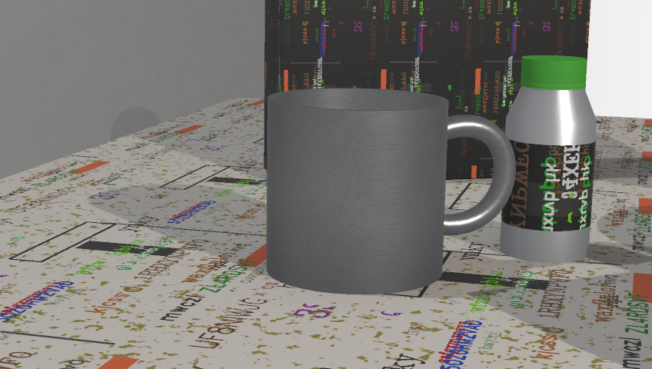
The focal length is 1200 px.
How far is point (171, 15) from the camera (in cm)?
415.5
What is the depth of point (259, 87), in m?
4.561
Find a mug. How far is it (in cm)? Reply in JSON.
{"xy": [368, 187], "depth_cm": 49.0}
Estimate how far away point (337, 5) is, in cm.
70.8
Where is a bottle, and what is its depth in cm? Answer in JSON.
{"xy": [550, 162], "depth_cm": 54.6}
